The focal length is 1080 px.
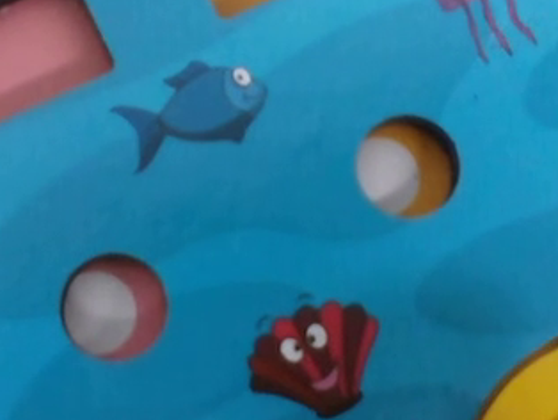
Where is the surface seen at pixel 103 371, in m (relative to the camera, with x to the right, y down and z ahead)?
(-0.018, 0.017, 0.112)

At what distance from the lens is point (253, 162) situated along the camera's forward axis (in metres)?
0.12

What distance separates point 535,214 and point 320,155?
25mm

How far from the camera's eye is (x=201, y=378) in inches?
4.47

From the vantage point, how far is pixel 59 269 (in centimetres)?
11.4

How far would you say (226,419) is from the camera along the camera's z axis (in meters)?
0.11

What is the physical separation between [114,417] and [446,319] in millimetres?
37

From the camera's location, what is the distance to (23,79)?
119 mm

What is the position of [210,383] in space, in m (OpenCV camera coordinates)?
(-0.007, 0.018, 0.114)

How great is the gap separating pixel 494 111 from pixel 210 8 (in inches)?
1.33

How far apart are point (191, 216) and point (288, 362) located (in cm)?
1.9

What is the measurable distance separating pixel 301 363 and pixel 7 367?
0.03 metres

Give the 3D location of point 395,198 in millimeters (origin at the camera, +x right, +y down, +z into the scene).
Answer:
(13, -1, 121)

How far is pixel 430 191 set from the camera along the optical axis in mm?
122

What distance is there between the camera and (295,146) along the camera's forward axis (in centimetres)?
12.0

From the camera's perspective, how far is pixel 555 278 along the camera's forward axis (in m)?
0.12

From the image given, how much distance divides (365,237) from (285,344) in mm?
15

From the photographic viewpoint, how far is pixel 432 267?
11.9 cm
